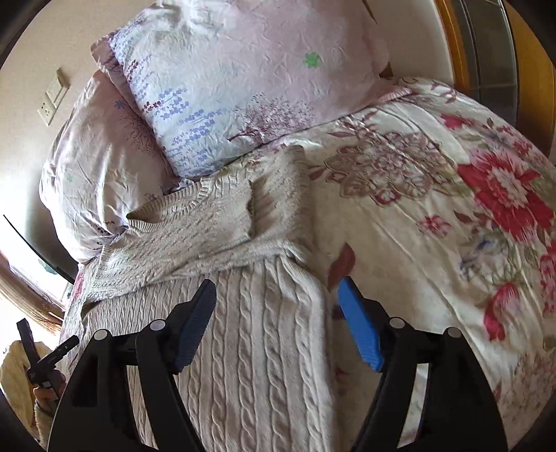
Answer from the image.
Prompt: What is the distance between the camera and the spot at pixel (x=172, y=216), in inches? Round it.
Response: 14 in

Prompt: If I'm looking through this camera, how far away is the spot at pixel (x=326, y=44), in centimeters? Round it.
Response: 20 cm

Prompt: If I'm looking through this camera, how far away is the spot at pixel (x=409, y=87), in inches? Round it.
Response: 11 in

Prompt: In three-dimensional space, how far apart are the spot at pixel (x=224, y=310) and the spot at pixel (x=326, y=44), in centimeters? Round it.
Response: 33 cm

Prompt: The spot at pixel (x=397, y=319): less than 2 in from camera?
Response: nope

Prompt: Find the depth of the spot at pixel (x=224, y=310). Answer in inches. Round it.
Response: 7 in

